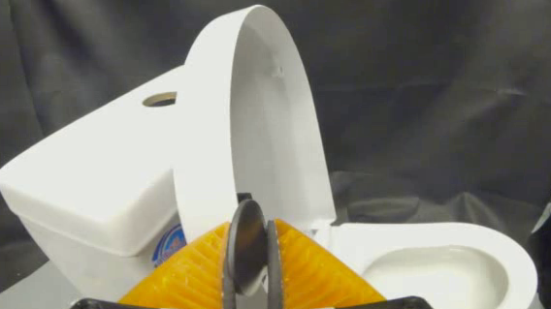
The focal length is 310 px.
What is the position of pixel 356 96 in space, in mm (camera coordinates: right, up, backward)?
(226, 178, -832)

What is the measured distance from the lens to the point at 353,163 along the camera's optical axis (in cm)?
93.4

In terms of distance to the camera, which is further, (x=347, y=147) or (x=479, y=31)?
(x=347, y=147)

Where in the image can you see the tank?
[102,176]

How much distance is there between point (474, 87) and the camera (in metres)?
0.736

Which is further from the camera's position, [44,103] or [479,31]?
[44,103]

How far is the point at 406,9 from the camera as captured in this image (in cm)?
67.5

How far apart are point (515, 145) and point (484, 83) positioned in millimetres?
249

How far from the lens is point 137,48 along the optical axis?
0.826 meters

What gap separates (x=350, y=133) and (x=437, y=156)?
28.4 cm

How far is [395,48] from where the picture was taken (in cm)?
74.3

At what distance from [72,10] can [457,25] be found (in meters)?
1.170

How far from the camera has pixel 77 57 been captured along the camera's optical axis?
860mm

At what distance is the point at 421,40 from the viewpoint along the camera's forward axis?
713mm

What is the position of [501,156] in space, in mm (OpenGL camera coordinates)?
(687, -43, -772)

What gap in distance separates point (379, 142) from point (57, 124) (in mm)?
1117

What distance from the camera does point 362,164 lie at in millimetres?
929

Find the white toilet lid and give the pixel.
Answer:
[247,123]
